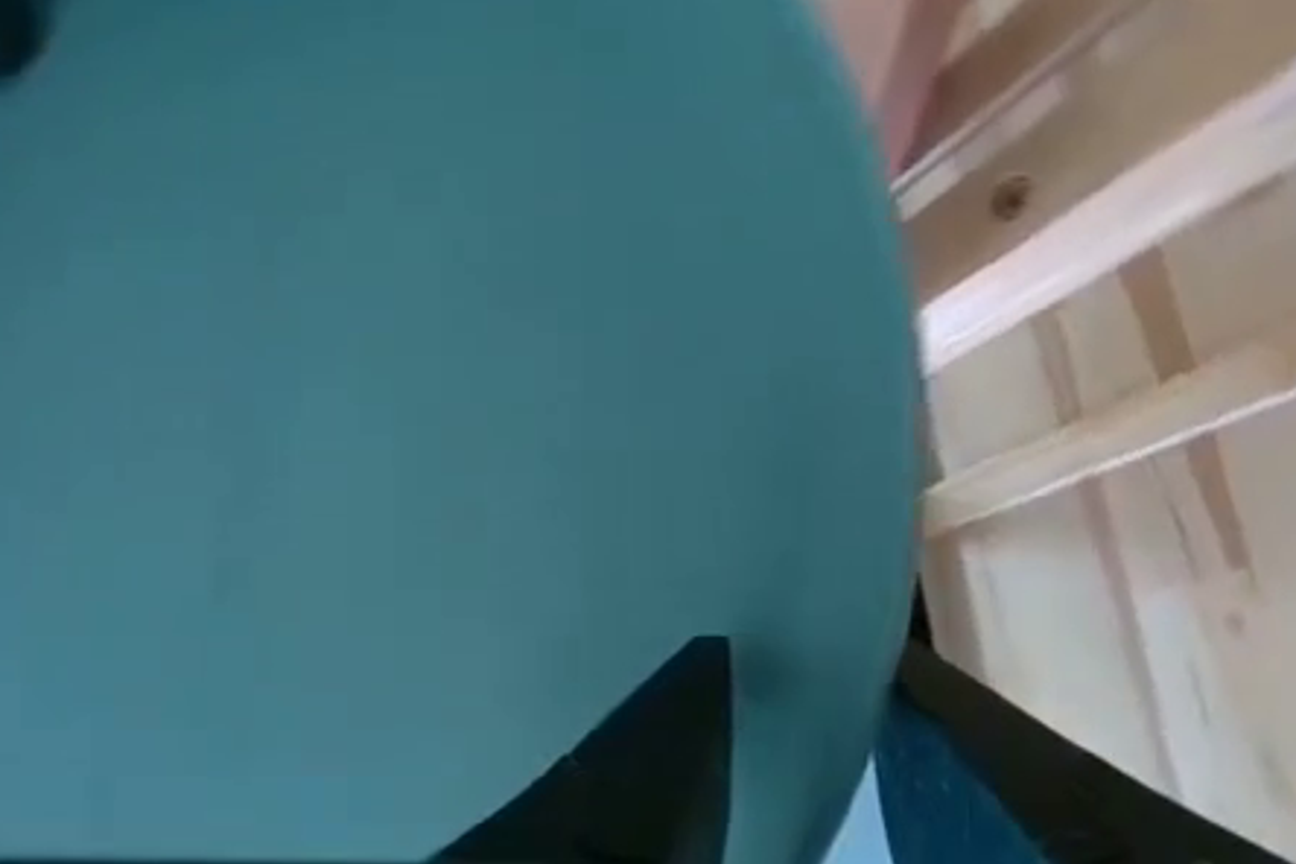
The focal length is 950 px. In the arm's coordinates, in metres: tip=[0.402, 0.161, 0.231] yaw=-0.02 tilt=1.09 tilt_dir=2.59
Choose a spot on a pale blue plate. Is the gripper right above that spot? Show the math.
Pale blue plate: pixel (354, 348)
Where the gripper would land: (814, 680)
Offset right in the picture ≈ -0.048 m
Offset up in the picture ≈ 0.045 m
Picture right, in the arm's axes = (cos(yaw), sin(yaw)) = (cos(-0.02), sin(-0.02)) = (1.000, -0.020)
Picture up, in the arm's axes = (-sin(yaw), cos(yaw)) = (0.020, 1.000)
Move = offset right × picture right + offset up × picture up = -0.048 × (1.000, -0.020) + 0.045 × (0.020, 1.000) = (-0.047, 0.046) m
New position = tip + move = (0.402, 0.161) + (-0.047, 0.046) = (0.355, 0.207) m
Length of the move = √((-0.047)² + 0.046²) = 0.066 m
Lined up (within 0.02 m)? 0.066 ≥ 0.02, so no
